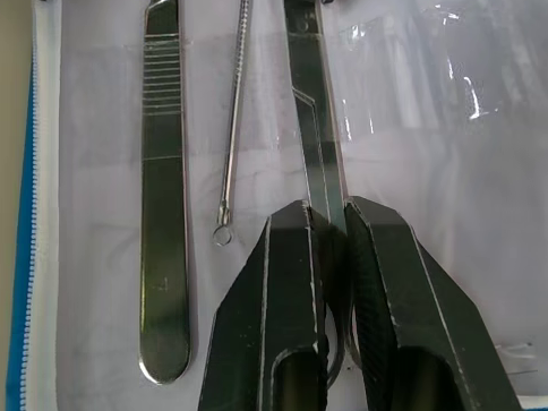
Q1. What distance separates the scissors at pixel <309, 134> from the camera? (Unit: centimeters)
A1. 11 centimeters

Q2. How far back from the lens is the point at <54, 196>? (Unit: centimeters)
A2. 11 centimeters

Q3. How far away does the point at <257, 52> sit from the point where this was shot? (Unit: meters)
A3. 0.12 meters

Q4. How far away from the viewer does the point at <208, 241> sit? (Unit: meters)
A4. 0.11 meters

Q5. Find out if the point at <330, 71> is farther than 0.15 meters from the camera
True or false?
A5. False

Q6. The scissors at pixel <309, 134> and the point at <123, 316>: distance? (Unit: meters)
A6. 0.06 meters

